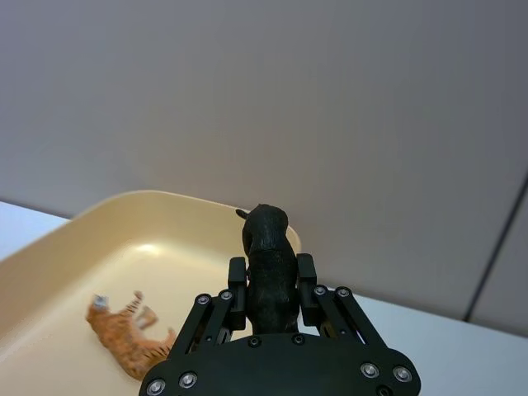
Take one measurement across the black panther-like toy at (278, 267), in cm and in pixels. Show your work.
True span ≈ 2.4 cm
Edges: (247, 271), (297, 266)
Apparent span = sqrt((297 - 247)^2 + (271 - 266)^2) = 50 px
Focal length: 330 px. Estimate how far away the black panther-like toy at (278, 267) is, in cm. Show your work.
Distance from the camera = focal length * true span / apparent span = 330 * 2.4 / 50 = 15.8 cm
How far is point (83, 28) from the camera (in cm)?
32.5
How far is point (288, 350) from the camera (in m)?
0.110
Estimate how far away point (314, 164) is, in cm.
30.5
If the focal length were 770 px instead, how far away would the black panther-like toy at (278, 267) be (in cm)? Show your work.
Distance from the camera = focal length * true span / apparent span = 770 * 2.4 / 50 = 37.0 cm
